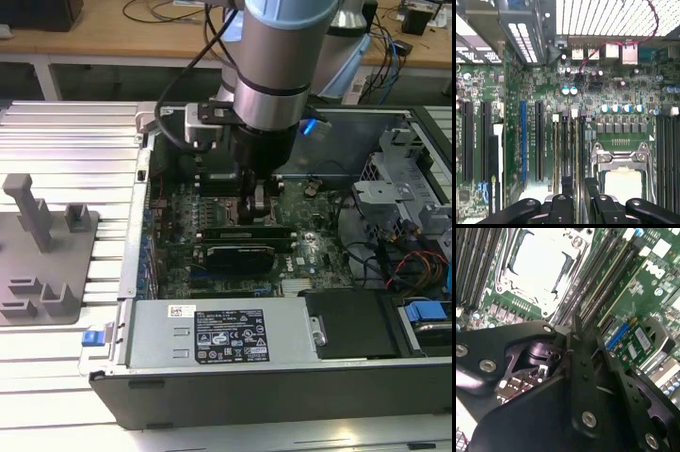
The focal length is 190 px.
Of the two, the spot at pixel <495, 341> and the processor socket @ <540, 263>, the farther is the processor socket @ <540, 263>.
In the depth comparison of the spot at pixel <664, 346> and the spot at pixel <642, 268>, the closer one is the spot at pixel <664, 346>.
The distance of the spot at pixel <664, 346> from the processor socket @ <540, 263> is about five inches.
The vector from the spot at pixel <570, 403> to the spot at pixel <550, 251> has a length of six inches.
The real-world distance between the spot at pixel <618, 417> and the spot at pixel <642, 268> is approximately six inches.
Along the camera's viewing axis, the spot at pixel <618, 417> is three inches out.
From the viewpoint of this photo, the spot at pixel <644, 341> is six inches away.
Comparing how far the spot at pixel <550, 251> and the spot at pixel <570, 403> are from the camera, the nearer is the spot at pixel <570, 403>.
